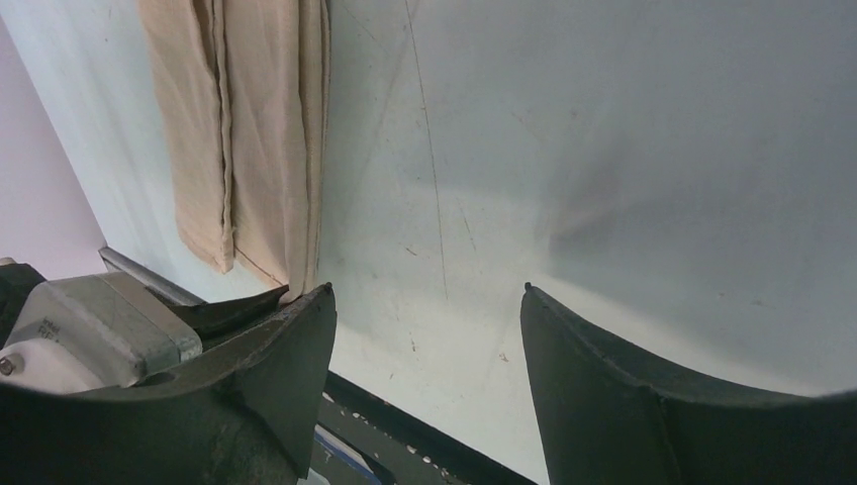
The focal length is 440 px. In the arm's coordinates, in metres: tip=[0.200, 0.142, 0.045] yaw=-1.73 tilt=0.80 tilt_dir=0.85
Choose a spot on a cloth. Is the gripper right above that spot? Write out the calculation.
Cloth: pixel (240, 51)
Going straight down, the gripper lands at: (487, 252)
Error right in the picture ≈ -0.157 m
Error up in the picture ≈ 0.066 m
Picture right, in the arm's axes = (cos(yaw), sin(yaw)) = (cos(-1.73), sin(-1.73)) = (-0.159, -0.987)
Picture up, in the arm's axes = (-sin(yaw), cos(yaw)) = (0.987, -0.159)
Move = error right × picture right + error up × picture up = -0.157 × (-0.159, -0.987) + 0.066 × (0.987, -0.159) = (0.090, 0.144) m
Goal = tip + move = (0.200, 0.142) + (0.090, 0.144) = (0.290, 0.286) m
Distance to move = √(0.090² + 0.144²) = 0.170 m
Lined up (within 0.02 m)? 0.170 ≥ 0.02, so no
